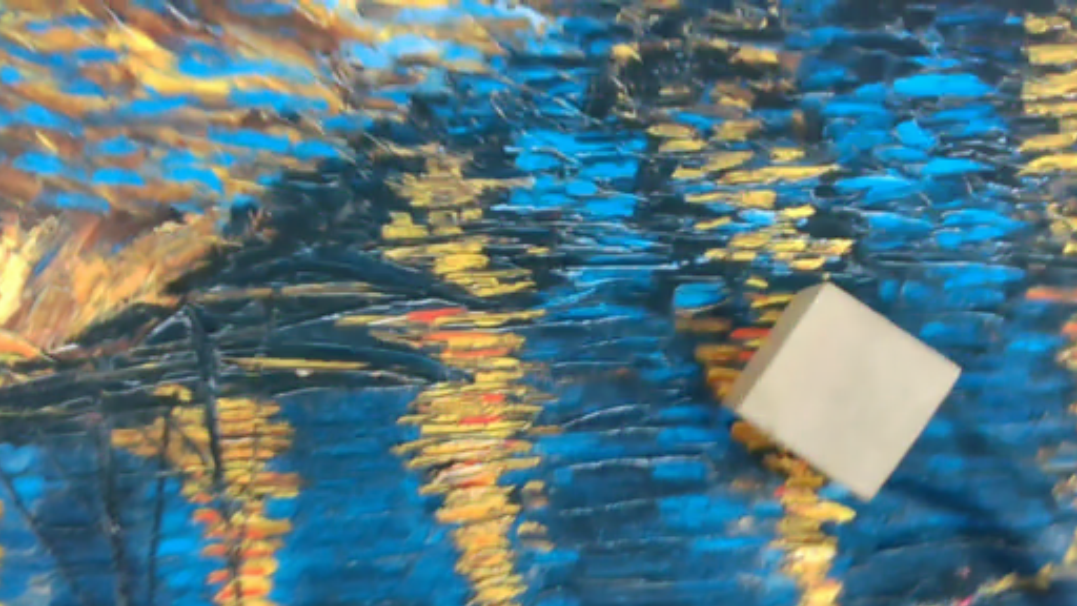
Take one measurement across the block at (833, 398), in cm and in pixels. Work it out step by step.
Physical span ≈ 6.0 cm
Opposite edges: (797, 454), (887, 319)
Span in the image = √((887 − 797)² + (454 − 319)²) = 162 px
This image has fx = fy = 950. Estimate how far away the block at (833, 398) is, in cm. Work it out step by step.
Depth = focal length × physical span / span in the image = 950 × 6.0 / 162 = 35.2 cm
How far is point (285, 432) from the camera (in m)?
0.431
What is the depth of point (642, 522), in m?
0.420
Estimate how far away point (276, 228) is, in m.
0.428
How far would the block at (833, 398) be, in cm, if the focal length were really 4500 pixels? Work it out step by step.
Depth = focal length × physical span / span in the image = 4500 × 6.0 / 162 = 166.7 cm
